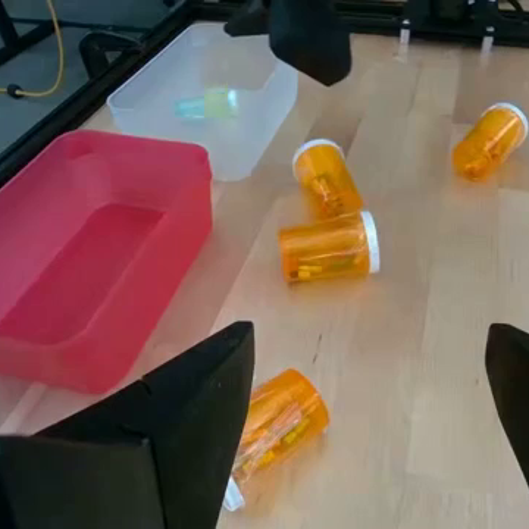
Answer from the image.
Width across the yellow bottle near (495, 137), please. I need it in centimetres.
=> 4 cm
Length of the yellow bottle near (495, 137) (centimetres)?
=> 8 cm
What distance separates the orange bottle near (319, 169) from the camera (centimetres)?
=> 40 cm
